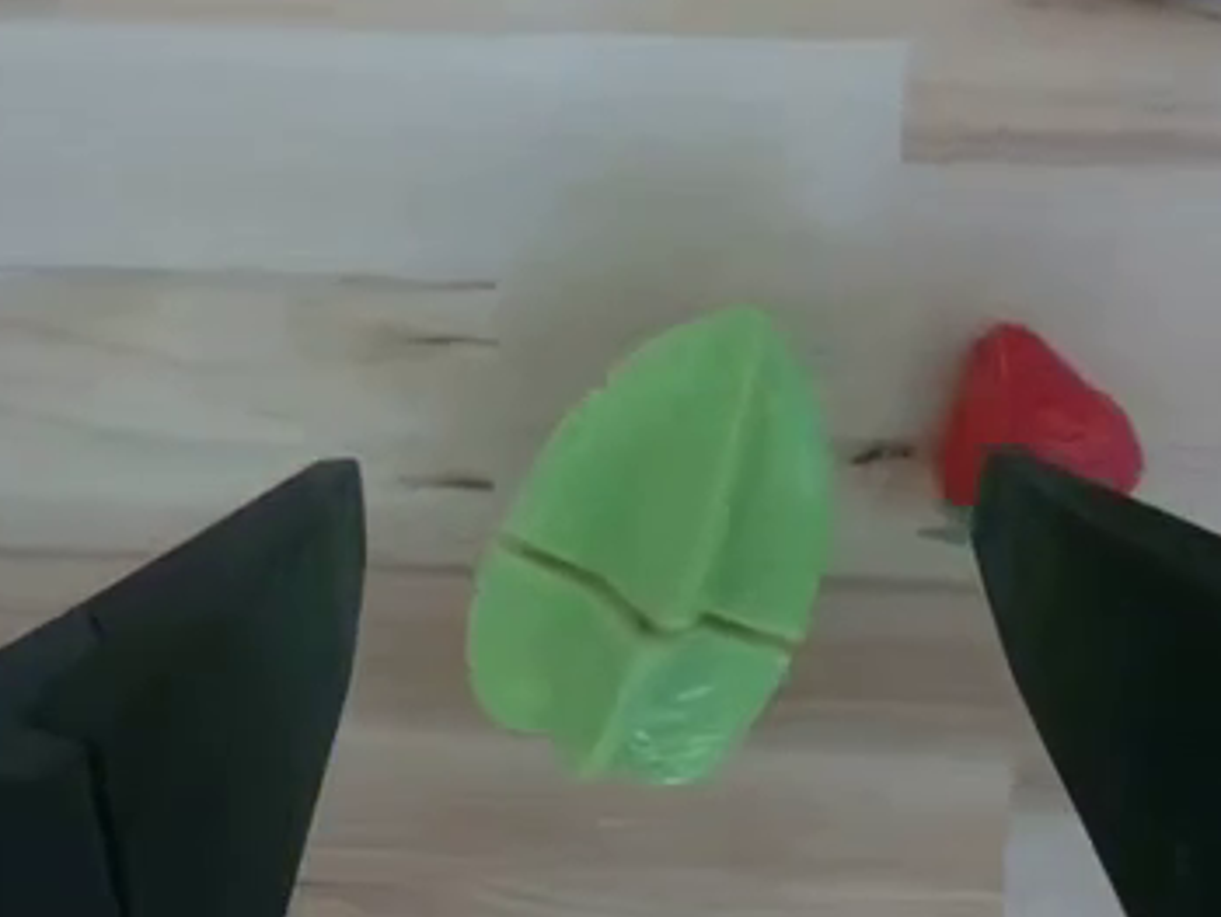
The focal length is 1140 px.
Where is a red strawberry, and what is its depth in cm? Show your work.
Position in the image: (1030, 406)
Edges: (951, 417), (1115, 403)
Apparent size = sqrt((1115 - 951)**2 + (417 - 403)**2) = 165 px
True size ~ 2.5 cm
Distance from the camera = focal length * true size / apparent size = 1140 * 2.5 / 165 = 17.3 cm
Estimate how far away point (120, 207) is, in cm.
20.3
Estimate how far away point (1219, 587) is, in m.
0.075
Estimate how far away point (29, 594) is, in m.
0.215
